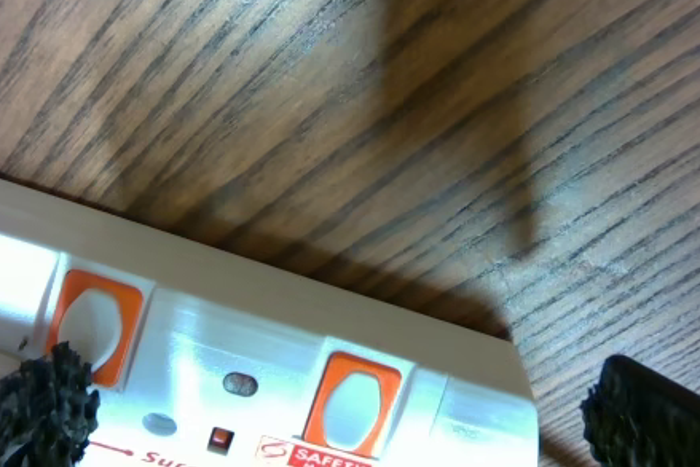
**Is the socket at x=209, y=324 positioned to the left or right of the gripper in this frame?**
left

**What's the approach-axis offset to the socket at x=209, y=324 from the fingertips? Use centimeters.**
1.3

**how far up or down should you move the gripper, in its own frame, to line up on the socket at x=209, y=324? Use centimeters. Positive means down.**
-0.2

